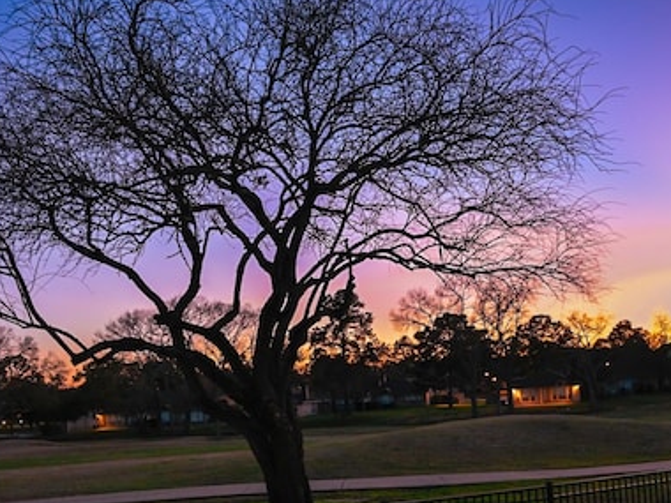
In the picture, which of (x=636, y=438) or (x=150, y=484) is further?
(x=636, y=438)

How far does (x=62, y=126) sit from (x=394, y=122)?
18.8 feet

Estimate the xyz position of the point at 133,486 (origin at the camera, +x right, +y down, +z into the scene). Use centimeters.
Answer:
(-615, 717, 2966)

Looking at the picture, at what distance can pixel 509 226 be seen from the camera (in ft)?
59.8

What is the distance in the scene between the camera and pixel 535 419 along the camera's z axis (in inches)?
1644

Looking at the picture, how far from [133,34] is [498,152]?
6728 mm

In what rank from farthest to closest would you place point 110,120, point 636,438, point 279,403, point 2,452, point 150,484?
point 2,452, point 636,438, point 150,484, point 279,403, point 110,120

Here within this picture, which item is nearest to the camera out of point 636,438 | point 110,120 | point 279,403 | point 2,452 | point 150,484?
point 110,120

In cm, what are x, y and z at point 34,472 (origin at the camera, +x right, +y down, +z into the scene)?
(-1258, 925, 4098)

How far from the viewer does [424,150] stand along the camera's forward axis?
17726 millimetres

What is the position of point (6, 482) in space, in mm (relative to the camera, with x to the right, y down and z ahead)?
(-11759, 8286, 35100)

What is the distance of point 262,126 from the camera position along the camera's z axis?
1712 centimetres

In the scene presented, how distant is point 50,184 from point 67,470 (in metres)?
25.9

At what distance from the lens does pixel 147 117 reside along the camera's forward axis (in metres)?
16.2

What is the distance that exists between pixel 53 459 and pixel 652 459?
37.3m

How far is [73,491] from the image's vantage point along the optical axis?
29.3 meters

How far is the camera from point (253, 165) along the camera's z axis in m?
17.6

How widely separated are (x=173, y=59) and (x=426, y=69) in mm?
4321

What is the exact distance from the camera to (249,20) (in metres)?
16.6

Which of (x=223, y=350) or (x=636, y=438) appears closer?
(x=223, y=350)

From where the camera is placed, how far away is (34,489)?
101 feet

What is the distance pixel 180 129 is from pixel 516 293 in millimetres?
7248
